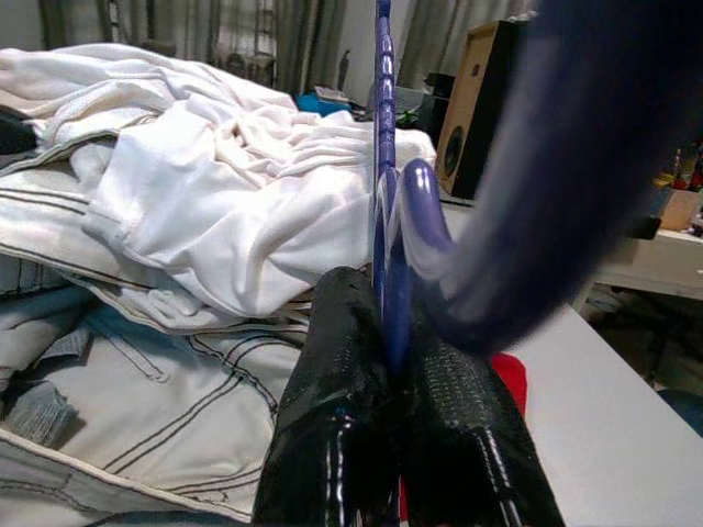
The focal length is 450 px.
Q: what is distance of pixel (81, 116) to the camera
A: ~26.8 centimeters
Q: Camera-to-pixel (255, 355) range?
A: ~24.1 centimeters
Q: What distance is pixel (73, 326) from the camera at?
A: ~26.6 centimeters
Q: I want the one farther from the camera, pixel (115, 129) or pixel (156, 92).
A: pixel (156, 92)
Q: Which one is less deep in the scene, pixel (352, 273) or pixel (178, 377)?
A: pixel (352, 273)
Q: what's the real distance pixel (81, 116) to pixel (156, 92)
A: ~5.1 centimeters
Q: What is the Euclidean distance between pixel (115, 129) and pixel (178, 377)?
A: ~14.3 centimeters
